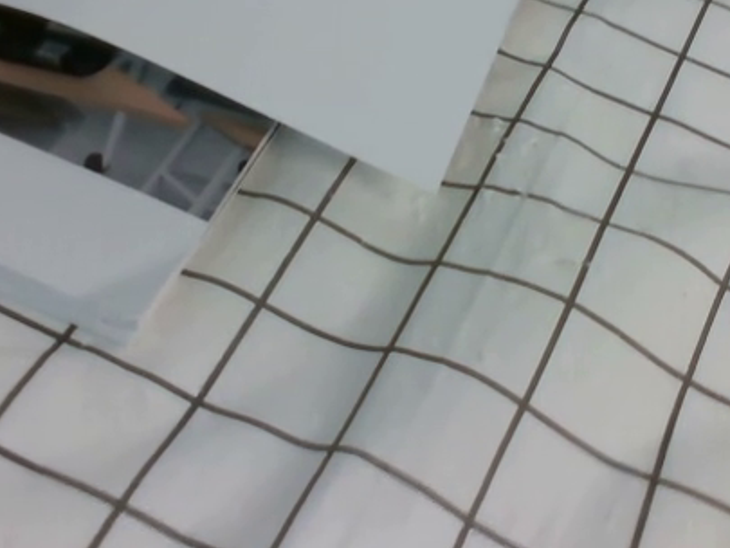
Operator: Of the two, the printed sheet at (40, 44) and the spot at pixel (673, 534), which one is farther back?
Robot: The printed sheet at (40, 44) is the more distant one.
